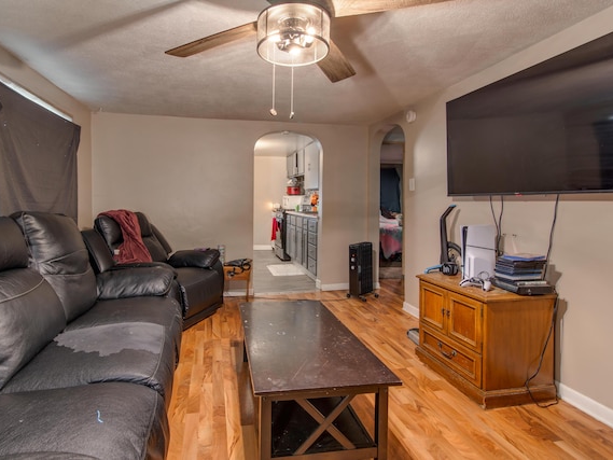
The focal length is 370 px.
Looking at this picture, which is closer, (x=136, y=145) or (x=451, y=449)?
(x=451, y=449)

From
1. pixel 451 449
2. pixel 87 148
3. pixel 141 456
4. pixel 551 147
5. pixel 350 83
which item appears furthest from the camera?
pixel 87 148

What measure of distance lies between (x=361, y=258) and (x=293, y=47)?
310cm

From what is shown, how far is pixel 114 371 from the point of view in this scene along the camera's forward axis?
145 centimetres

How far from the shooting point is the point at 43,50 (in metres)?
2.59

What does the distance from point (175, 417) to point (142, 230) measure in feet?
8.12

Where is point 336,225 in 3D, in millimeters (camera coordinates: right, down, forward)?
(408, -58, 5051)

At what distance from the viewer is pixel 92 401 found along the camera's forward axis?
47.4 inches

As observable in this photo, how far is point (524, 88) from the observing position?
2.28 metres

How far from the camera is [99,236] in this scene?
10.2 feet

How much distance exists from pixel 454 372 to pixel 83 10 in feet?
10.1

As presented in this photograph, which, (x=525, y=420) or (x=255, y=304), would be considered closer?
(x=525, y=420)

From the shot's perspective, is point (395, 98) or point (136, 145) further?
point (136, 145)

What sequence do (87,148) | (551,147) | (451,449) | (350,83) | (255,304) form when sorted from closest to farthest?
(451,449)
(551,147)
(255,304)
(350,83)
(87,148)

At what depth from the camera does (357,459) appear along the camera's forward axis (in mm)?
1523

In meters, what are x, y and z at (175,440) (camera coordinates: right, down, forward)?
(-0.63, 1.01, 1.79)

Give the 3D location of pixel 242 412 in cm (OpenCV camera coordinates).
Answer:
(-35, 100, 206)

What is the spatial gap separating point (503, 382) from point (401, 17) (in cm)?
216

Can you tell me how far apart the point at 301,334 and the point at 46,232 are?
5.10 ft

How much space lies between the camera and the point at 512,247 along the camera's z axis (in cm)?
262

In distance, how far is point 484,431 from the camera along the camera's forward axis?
1.91 metres

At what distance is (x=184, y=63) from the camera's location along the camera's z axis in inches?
111

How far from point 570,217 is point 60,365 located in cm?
270
